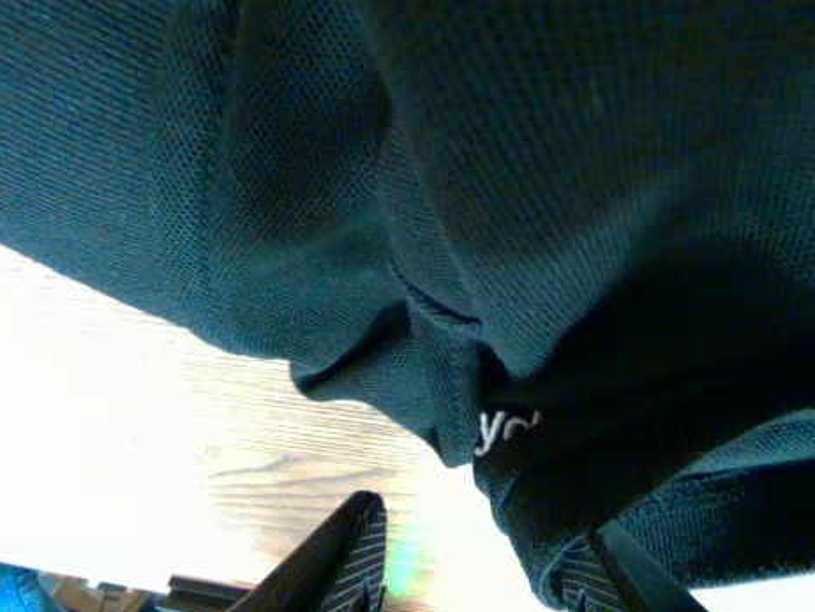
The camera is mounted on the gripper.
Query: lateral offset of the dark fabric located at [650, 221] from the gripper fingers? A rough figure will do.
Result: right: 2 cm
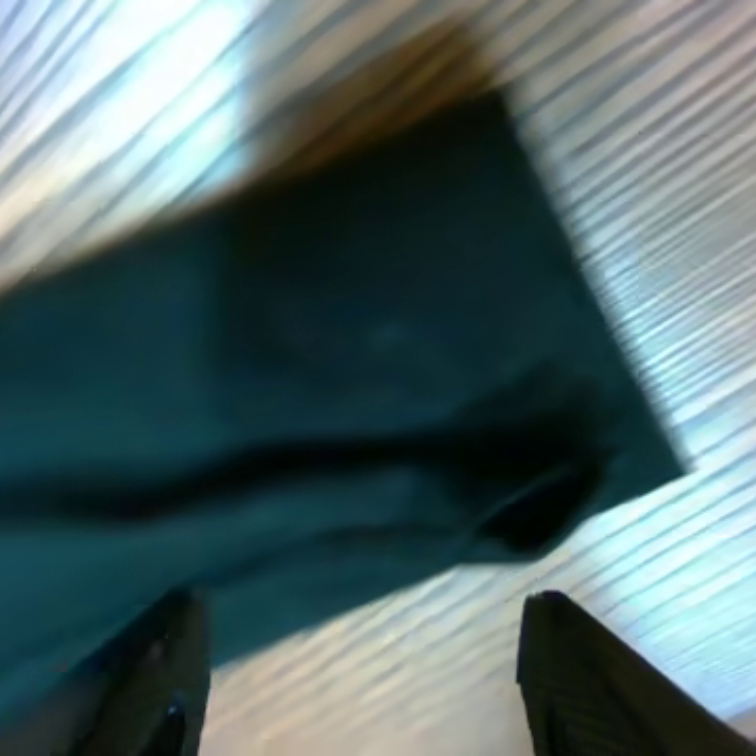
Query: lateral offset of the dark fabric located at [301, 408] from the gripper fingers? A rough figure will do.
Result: left: 2 cm
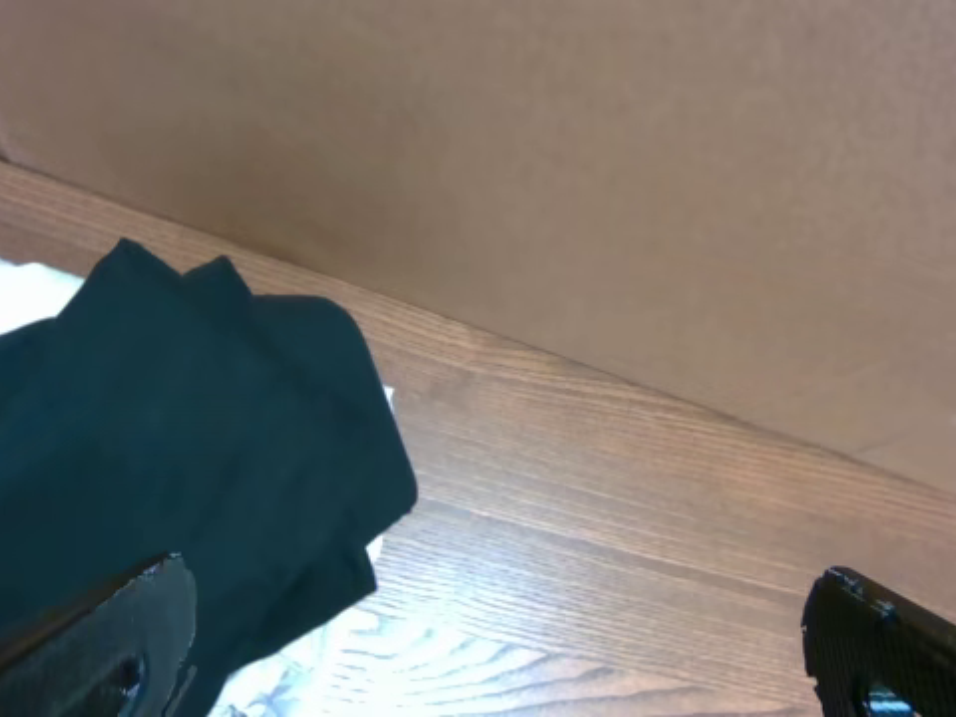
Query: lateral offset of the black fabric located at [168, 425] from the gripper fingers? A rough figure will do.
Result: left: 15 cm
